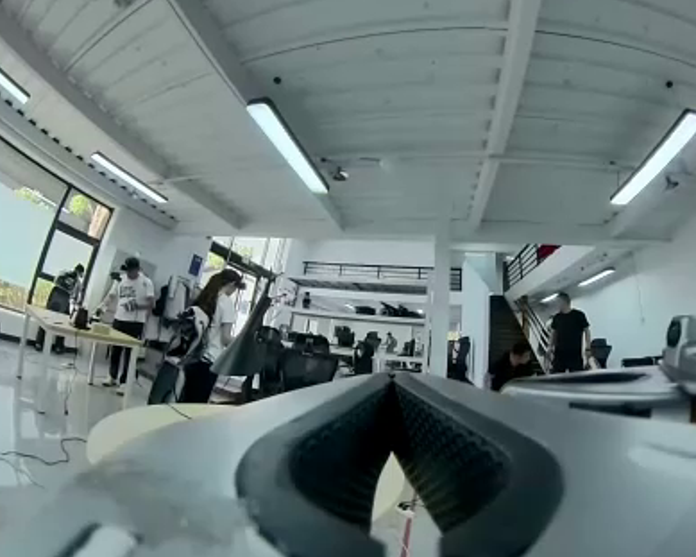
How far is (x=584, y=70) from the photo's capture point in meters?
0.911

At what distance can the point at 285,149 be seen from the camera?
5.689 ft

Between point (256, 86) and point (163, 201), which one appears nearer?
point (256, 86)

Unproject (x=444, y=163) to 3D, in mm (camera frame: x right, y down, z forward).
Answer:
(820, -969, 2063)

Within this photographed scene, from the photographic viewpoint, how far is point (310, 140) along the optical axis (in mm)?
2028

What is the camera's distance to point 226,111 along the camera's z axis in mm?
1807

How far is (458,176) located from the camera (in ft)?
7.197

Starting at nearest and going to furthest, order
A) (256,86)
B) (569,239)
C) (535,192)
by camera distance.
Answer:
(256,86) → (535,192) → (569,239)

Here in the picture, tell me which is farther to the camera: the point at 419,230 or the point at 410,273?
the point at 410,273

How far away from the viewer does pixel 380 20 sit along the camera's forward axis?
991 mm

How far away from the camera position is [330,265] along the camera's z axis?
4850 mm

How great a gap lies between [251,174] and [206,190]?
0.933 m

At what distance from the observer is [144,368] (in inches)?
146.91

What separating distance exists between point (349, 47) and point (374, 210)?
1.987 meters

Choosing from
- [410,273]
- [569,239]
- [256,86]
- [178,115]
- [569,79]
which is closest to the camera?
[569,79]

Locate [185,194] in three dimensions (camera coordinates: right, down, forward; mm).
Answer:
(-1995, -951, 2952)

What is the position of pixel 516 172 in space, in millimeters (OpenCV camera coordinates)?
(1467, -893, 1960)

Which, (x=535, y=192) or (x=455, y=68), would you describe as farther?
(x=535, y=192)

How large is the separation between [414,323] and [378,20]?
7.948 feet

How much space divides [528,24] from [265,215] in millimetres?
3565

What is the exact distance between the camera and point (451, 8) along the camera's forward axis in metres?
0.844

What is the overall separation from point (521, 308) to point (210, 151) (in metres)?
6.146

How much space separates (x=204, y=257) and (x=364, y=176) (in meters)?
3.605
